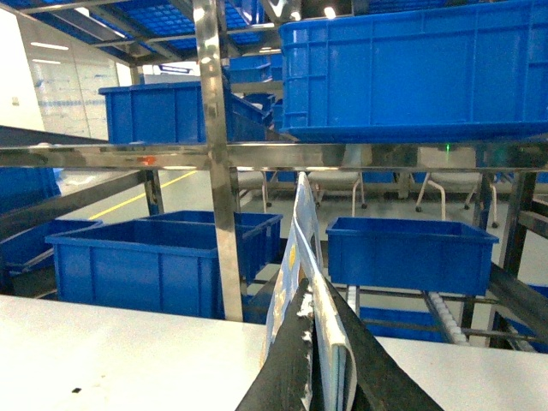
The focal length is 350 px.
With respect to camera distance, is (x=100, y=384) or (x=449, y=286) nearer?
(x=100, y=384)

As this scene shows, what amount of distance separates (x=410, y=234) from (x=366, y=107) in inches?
23.15

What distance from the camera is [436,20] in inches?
18.82

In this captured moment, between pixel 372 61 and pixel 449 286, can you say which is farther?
pixel 449 286

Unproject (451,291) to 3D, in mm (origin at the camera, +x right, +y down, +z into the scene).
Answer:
(494, 228, 1002)

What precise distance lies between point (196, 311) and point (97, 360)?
226mm

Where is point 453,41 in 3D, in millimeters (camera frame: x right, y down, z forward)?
(239, -240, 479)

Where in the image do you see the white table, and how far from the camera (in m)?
(104, 351), 0.625 m

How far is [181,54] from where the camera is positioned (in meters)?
1.251

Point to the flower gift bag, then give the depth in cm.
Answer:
[297,226], 13.9 cm

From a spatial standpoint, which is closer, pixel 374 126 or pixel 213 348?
pixel 374 126

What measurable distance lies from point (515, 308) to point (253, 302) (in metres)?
0.704

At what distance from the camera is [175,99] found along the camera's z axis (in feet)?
2.987

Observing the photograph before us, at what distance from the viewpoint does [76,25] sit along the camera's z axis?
101.6 cm

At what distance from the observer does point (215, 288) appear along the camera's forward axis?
0.778 m

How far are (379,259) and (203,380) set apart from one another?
65.2 cm

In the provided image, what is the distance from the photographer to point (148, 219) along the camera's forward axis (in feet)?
3.920

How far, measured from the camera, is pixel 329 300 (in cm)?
8.4

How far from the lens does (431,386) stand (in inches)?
20.37
